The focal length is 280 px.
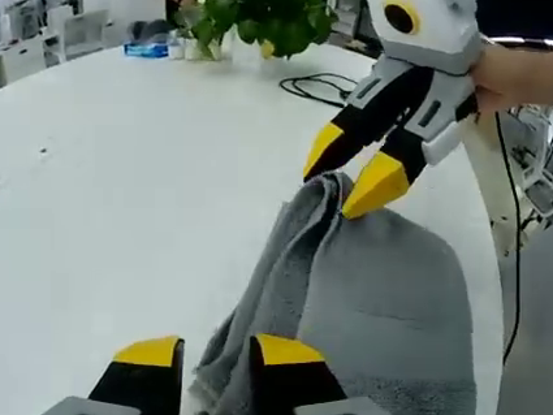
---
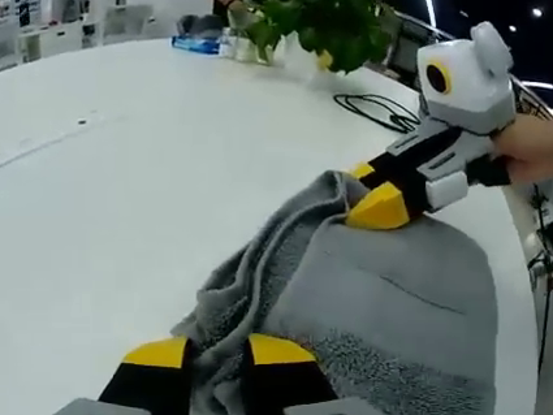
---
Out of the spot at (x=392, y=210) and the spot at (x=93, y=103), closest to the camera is the spot at (x=392, y=210).
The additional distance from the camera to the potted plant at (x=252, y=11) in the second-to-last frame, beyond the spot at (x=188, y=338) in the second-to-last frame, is 12.9 inches.
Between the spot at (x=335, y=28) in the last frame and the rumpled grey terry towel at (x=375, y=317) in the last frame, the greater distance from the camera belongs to the spot at (x=335, y=28) in the last frame.
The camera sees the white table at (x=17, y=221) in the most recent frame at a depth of 5.3 inches.
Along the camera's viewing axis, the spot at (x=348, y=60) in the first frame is 43.7 inches out.
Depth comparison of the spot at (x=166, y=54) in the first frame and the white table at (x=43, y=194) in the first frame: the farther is the spot at (x=166, y=54) in the first frame.
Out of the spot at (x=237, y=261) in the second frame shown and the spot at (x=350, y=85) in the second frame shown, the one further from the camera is the spot at (x=350, y=85) in the second frame shown.
